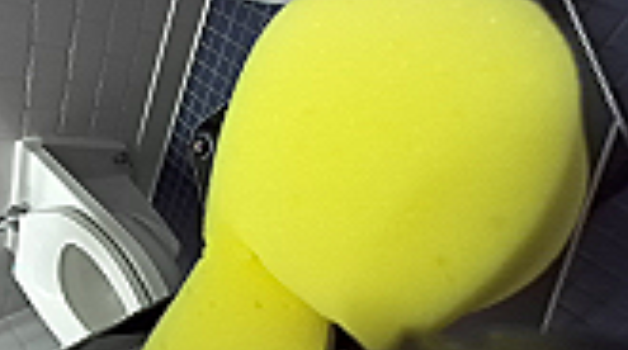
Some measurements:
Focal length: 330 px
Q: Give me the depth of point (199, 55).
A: 1.007 m
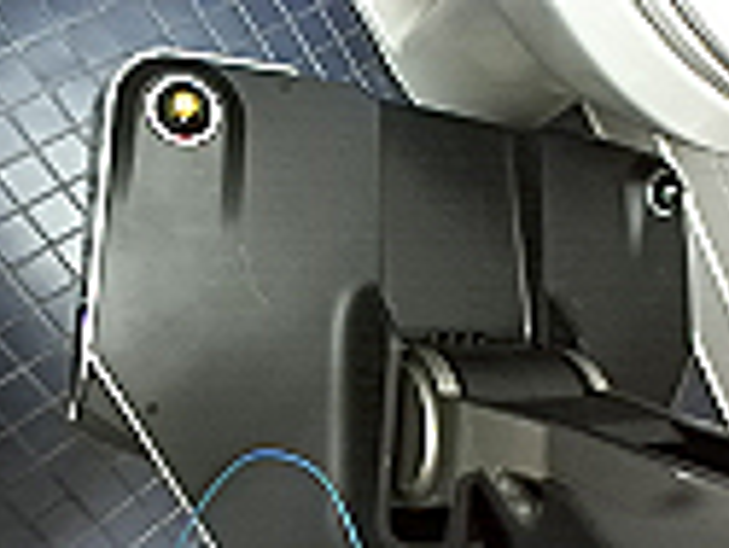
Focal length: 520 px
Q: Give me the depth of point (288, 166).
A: 0.458 m
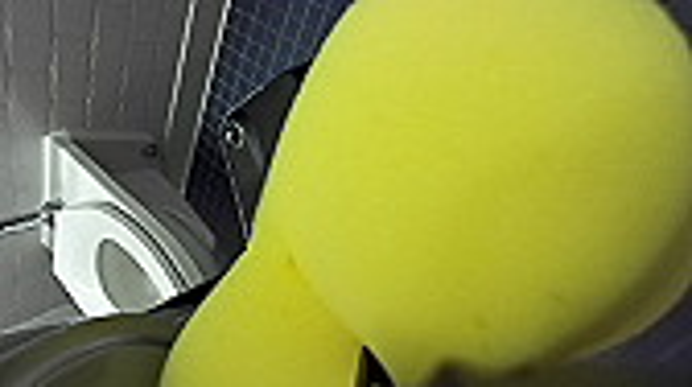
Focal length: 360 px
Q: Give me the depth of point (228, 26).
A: 1.016 m
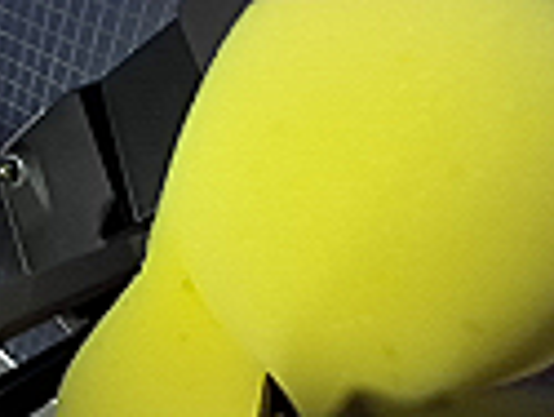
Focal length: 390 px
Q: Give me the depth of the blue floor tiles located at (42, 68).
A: 0.879 m
